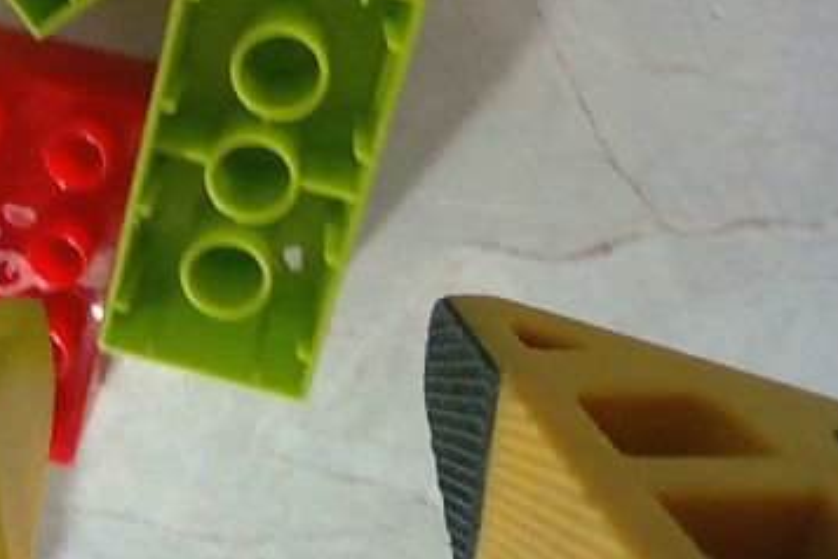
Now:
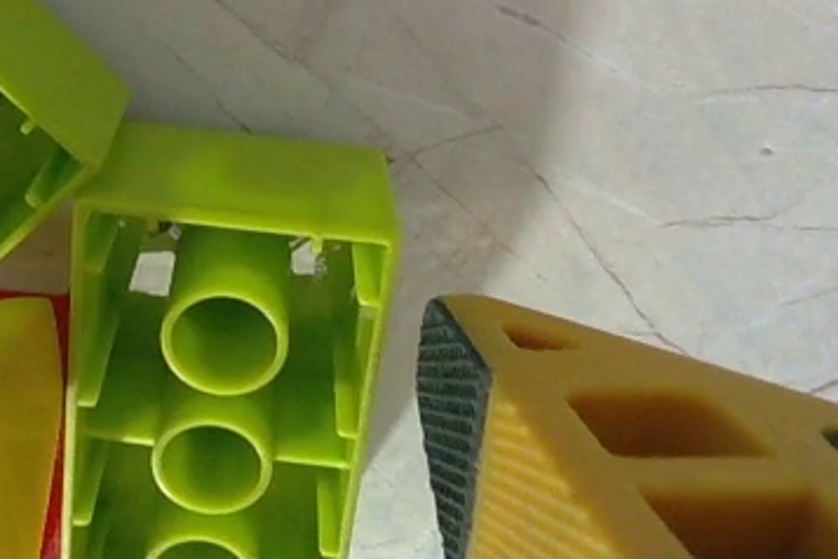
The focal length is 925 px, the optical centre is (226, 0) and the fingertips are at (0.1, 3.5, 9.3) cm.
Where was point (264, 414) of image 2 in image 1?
[296, 148]
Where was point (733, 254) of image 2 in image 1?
[679, 100]
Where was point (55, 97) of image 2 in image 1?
out of view
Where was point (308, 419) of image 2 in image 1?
[329, 167]
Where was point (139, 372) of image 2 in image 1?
[204, 108]
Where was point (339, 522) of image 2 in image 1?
[341, 244]
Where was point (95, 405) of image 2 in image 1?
[173, 113]
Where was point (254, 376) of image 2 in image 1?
[298, 104]
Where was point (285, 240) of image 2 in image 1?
out of view
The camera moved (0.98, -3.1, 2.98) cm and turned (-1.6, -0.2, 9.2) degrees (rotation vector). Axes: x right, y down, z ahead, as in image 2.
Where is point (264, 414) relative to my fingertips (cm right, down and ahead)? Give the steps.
Same point in image 1: (296, 148)
Lens distortion: small
Corrected for the turn = (296, 148) rotated by (1.6, 0.2, -9.2) degrees = (320, 108)
Disparity in y = 108 − 414 = -306 px
Pixels from centre = 108 − 0 = 108 px
Depth = (focal length × move down − pixels from centre × move ahead) / disparity = (925 × (-3.1) − 108 × 2.98) / (-306) = (-2867.5 − 321.84) / (-306) = -3189.34 / (-306) = 10.4 cm
Right of the camera = (x − centre x) × depth / focal length = (264 − 226) × 10.4 / 925 = 0.4 cm
Down from the camera = (y − centre y) × depth / focal length = (414 − 0) × 10.4 / 925 = 4.7 cm
From the fingertips = (right, down, depth) − fingertips = (0.4, 4.7, 10.4) − (0.1, 3.5, 9.3) = (0.3, 1.2, 1.1) cm
Would closing now pinch that exact spot? maybe
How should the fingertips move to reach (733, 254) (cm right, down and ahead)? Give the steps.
Same point in image 1: (679, 100)
Lens distortion: small
Corrected for the turn = (679, 100) rotated by (1.6, 0.2, -9.2) degrees = (690, 0)
Disparity in y = 0 − 254 = -254 px
Pixels from centre = 0 − 0 = 0 px
Depth = (focal length × move down − pixels from centre × move ahead) / disparity = (925 × (-3.1) − 0 × 2.98) / (-254) = (-2867.5 − 0) / (-254) = -2867.5 / (-254) = 11.3 cm
Right of the camera = (x − centre x) × depth / focal length = (733 − 226) × 11.3 / 925 = 6.2 cm
Down from the camera = (y − centre y) × depth / focal length = (254 − 0) × 11.3 / 925 = 3.1 cm
From the fingertips = (right, down, depth) − fingertips = (6.2, 3.1, 11.3) − (0.1, 3.5, 9.3) = (6.1, -0.4, 2.0) cm
Would closing now pinch that exact spot? no
